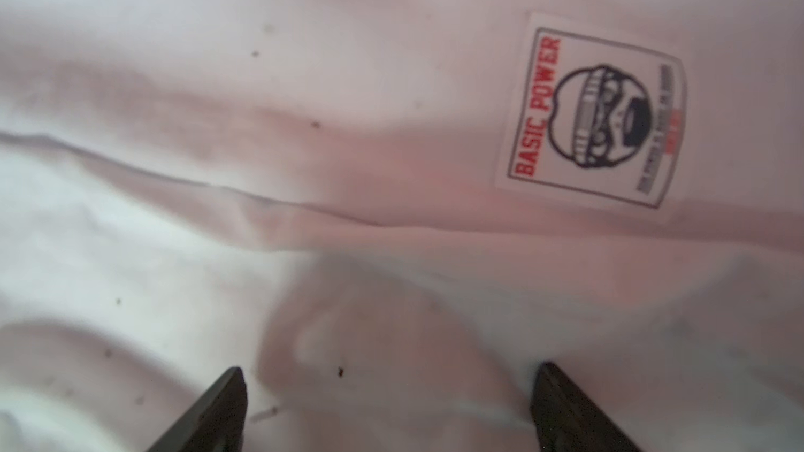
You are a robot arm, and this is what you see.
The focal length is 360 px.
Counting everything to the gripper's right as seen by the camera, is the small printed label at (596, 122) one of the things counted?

yes

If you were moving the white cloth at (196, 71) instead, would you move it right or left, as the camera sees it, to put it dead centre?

right

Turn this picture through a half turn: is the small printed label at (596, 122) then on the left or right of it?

left

